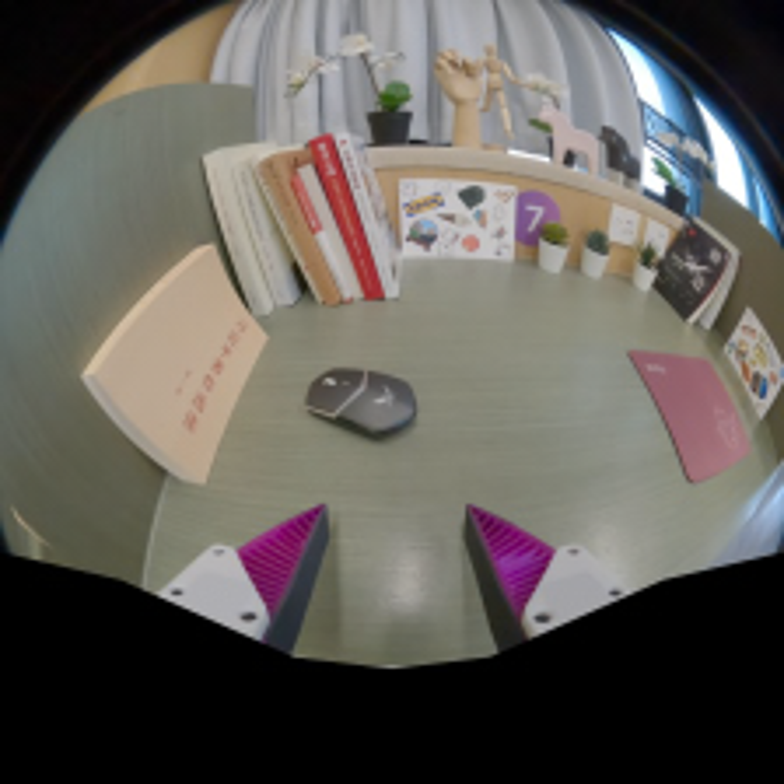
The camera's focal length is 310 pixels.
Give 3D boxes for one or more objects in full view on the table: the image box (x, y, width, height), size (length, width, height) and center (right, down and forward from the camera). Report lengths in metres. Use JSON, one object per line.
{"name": "black computer mouse", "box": [304, 368, 112, 70], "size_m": [0.096, 0.054, 0.032], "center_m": [-0.027, 0.012, 0.274]}

